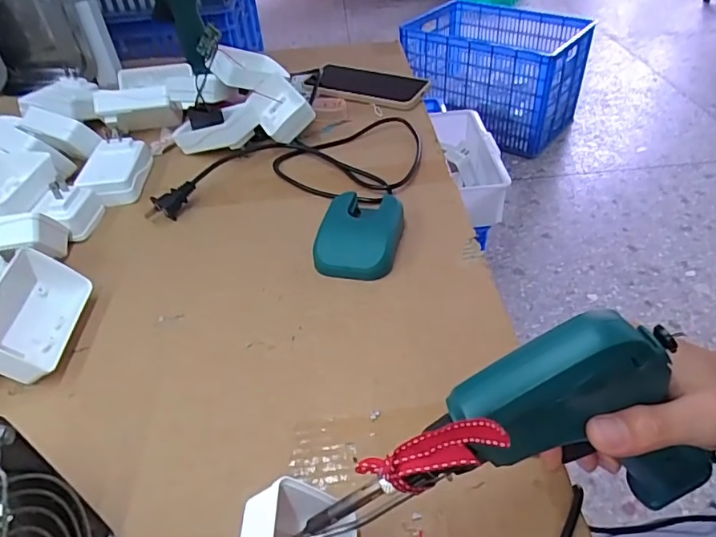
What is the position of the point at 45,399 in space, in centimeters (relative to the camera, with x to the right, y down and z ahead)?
(-20.8, 8.7, 35.2)

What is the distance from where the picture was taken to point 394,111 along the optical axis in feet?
2.076

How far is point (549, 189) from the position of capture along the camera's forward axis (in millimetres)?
1789

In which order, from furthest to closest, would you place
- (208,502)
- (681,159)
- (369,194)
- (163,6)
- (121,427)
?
(681,159)
(163,6)
(369,194)
(121,427)
(208,502)

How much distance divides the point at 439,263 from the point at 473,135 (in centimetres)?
73.4

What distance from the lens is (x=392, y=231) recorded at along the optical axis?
43.6 centimetres

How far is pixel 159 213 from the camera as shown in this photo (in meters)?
0.493

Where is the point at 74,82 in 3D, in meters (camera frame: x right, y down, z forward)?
(-0.374, -0.247, 0.698)

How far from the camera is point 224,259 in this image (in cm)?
44.7

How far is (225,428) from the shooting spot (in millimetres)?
326

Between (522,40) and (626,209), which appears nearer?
(626,209)

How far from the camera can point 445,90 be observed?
2.076 meters

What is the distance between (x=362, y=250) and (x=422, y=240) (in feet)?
0.204

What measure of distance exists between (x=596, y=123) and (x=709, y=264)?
3.073 feet

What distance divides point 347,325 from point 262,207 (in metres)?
0.180

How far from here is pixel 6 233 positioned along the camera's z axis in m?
0.423

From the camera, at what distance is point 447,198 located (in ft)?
1.601

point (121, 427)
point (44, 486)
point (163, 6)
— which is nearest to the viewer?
point (44, 486)

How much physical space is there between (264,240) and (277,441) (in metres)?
0.197

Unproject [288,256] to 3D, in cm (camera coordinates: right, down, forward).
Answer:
(-6.0, -1.1, 44.5)

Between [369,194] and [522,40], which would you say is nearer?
[369,194]

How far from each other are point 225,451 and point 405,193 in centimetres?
29.0

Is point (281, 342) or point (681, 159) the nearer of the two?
point (281, 342)
